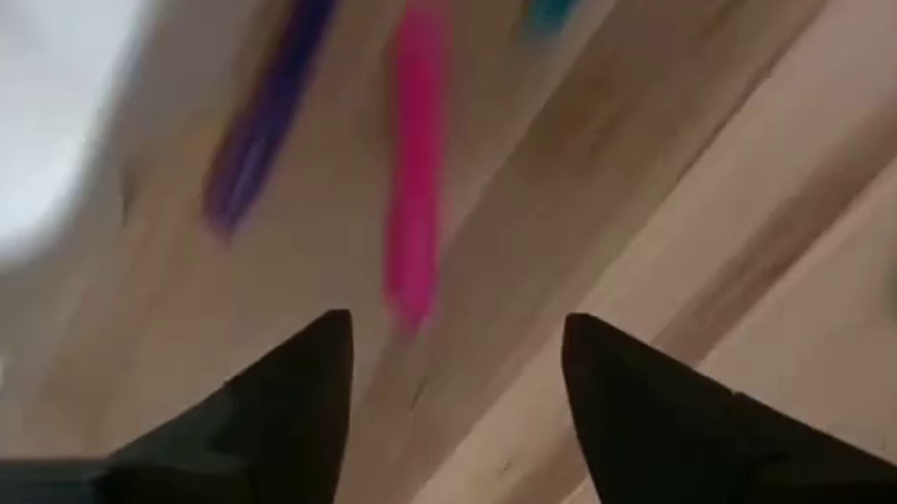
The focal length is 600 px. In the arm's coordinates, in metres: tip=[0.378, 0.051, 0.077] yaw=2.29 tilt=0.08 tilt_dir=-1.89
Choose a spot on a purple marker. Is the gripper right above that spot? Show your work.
Purple marker: at (276, 77)
Spot straight below the gripper: (459, 236)
Offset right in the picture ≈ -0.050 m
Offset up in the picture ≈ 0.046 m
Picture right, in the arm's axes = (cos(yaw), sin(yaw)) = (cos(2.29), sin(2.29)) = (-0.659, 0.752)
Picture up, in the arm's axes = (-sin(yaw), cos(yaw)) = (-0.752, -0.659)
Move = offset right · picture right + offset up · picture up = -0.050 · (-0.659, 0.752) + 0.046 · (-0.752, -0.659) = (-0.002, -0.068) m
New position = tip + move = (0.378, 0.051) + (-0.002, -0.068) = (0.376, -0.017) m
Length of the move = √((-0.002)² + (-0.068)²) = 0.068 m
Lined up (within 0.02 m)? 0.068 ≥ 0.02, so no
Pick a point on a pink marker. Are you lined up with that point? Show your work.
Pink marker: at (417, 160)
Spot straight below the gripper: (459, 236)
Offset right in the picture ≈ -0.012 m
Offset up in the picture ≈ 0.023 m
Picture right, in the arm's axes = (cos(yaw), sin(yaw)) = (cos(2.29), sin(2.29)) = (-0.659, 0.752)
Picture up, in the arm's axes = (-sin(yaw), cos(yaw)) = (-0.752, -0.659)
Move = offset right · picture right + offset up · picture up = -0.012 · (-0.659, 0.752) + 0.023 · (-0.752, -0.659) = (-0.009, -0.024) m
New position = tip + move = (0.378, 0.051) + (-0.009, -0.024) = (0.369, 0.027) m
Length of the move = √((-0.009)² + (-0.024)²) = 0.026 m
Lined up (within 0.02 m)? 0.026 ≥ 0.02, so no
